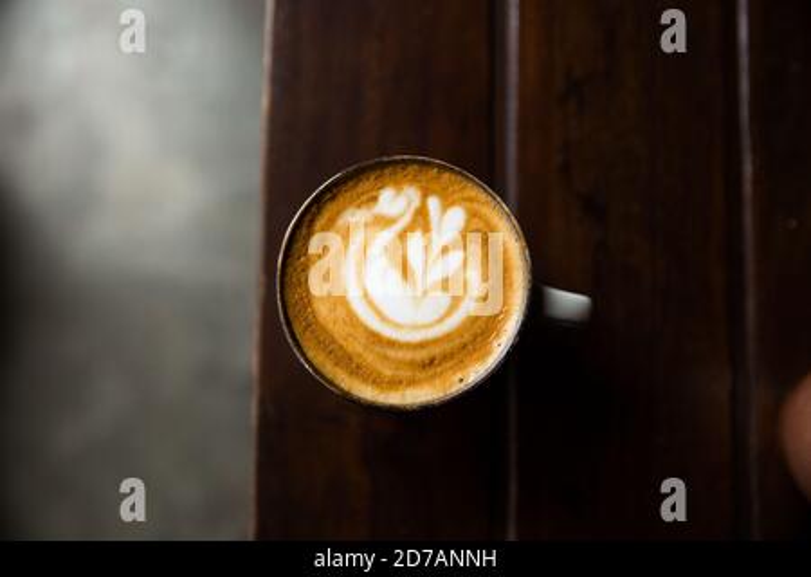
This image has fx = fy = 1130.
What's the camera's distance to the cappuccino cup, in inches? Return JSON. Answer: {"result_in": 16.7}
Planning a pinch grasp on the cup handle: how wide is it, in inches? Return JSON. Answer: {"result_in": 0.5}
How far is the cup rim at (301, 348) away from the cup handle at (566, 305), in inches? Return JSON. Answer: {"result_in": 4.4}
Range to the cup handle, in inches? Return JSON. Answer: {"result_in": 18.0}
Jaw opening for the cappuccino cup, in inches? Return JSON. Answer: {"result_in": 3.7}
